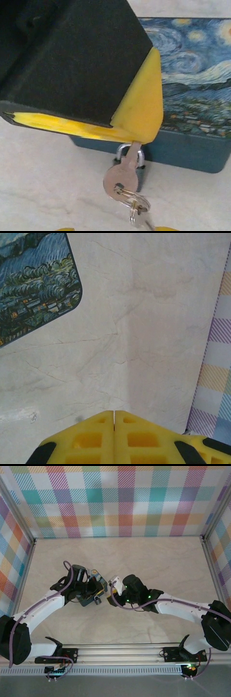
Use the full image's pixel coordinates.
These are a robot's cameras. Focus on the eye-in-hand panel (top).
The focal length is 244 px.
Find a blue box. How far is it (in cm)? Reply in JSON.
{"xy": [205, 86], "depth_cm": 19.5}
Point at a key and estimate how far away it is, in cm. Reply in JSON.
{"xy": [117, 179], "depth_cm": 10.9}
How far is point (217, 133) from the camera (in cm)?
17.6
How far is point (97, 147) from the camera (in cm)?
26.7
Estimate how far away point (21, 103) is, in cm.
7.0
